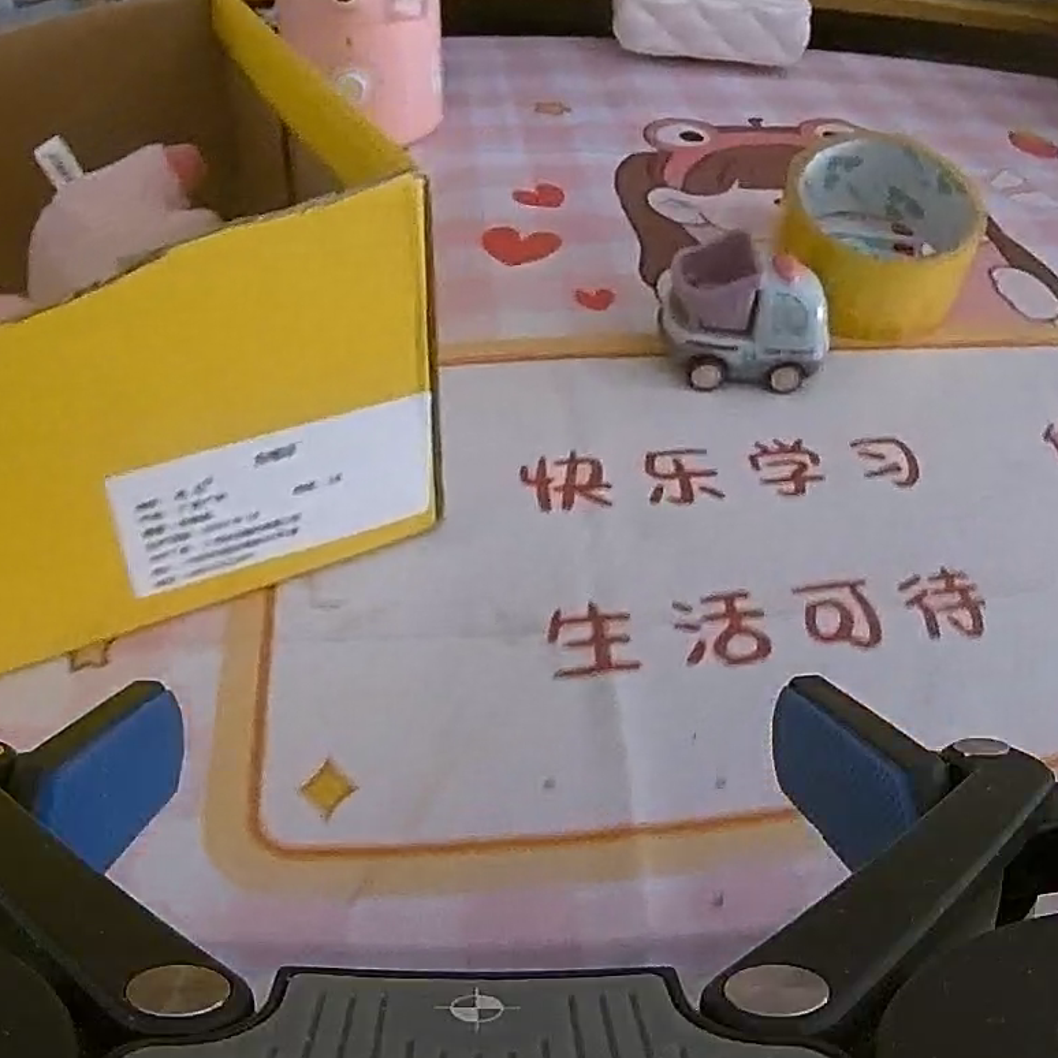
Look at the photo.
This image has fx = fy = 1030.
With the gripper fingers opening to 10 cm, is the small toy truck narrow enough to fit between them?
Yes
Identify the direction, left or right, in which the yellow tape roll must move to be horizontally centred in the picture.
Left
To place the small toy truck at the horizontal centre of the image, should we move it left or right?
Left
